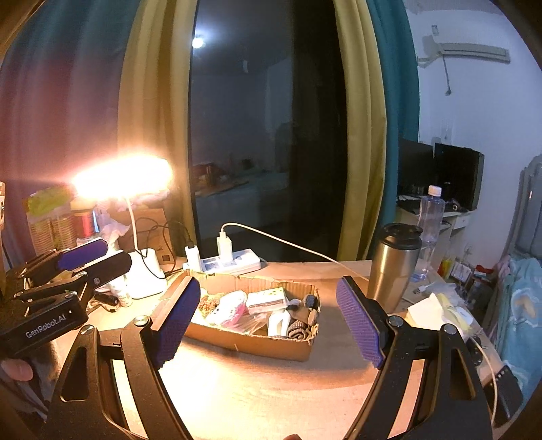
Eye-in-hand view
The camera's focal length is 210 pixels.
What distance separates the spot at pixel column 325, row 351 from the spot at pixel column 132, row 169 in centimeters? Digits only.
Answer:
41.2
Compared with the spot at pixel column 184, row 125, is the spot at pixel column 325, row 351 closer to the camera?
Answer:
yes
What's the range from the camera to the spot at pixel column 349, row 238 in centimeters? Digits only.
Answer:
92.5
Give the 3D distance separating the spot at pixel column 349, row 238 and the spot at pixel column 117, row 120. [centimeters] Digits only.
Answer:
106.3
Less than 90 centimetres from the camera: is that where the spot at pixel column 254, row 274 is?
Answer:
yes
Of the spot at pixel column 117, row 120 and the spot at pixel column 248, row 289, is the latter farther from the camera?
Answer:
no
